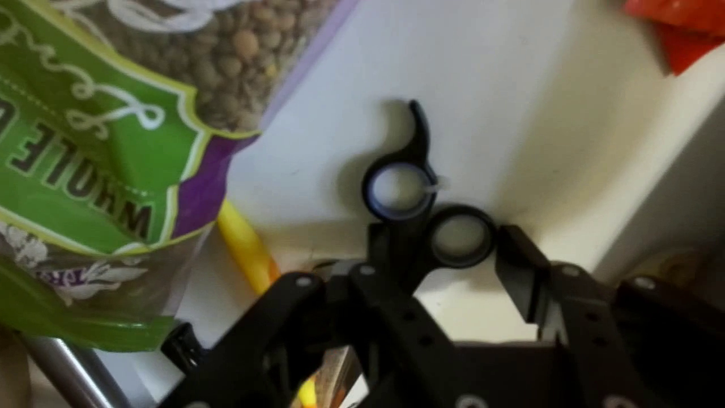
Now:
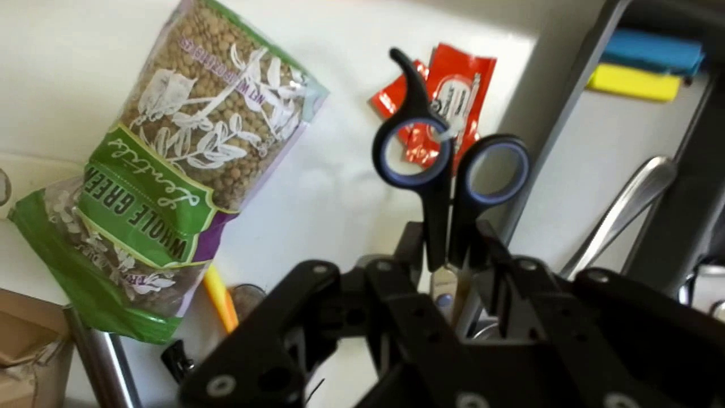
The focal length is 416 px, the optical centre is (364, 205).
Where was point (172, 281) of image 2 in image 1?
[141, 269]
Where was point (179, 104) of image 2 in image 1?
out of view
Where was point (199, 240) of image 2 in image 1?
[180, 198]
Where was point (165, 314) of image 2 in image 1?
[141, 316]
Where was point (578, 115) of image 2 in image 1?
out of view
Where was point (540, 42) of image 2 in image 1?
out of view
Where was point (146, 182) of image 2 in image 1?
[25, 69]
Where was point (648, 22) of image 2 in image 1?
out of view
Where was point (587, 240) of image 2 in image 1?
out of view
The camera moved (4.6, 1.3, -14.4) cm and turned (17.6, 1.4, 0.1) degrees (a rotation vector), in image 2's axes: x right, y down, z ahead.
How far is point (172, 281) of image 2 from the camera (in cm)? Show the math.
Same point in image 1: (141, 269)
Lens distortion: small
Without the rotation = (141, 269) rotated by (-17.6, -1.4, -0.1) degrees = (104, 414)
Parallax in y = 414 - 281 = 133 px
Pixels from centre = 414 - 205 = 209 px
Depth = (focal length * move down - pixels from centre * move ahead) / parallax = (416 * 1.3 - 209 * (-14.4)) / 133 = (540.8 - (-3009.6)) / 133 = 3550.4 / 133 = 26.7 cm
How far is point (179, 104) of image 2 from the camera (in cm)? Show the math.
Same point in image 1: out of view, so can't triangulate
Depth by eye: about 23.1 cm
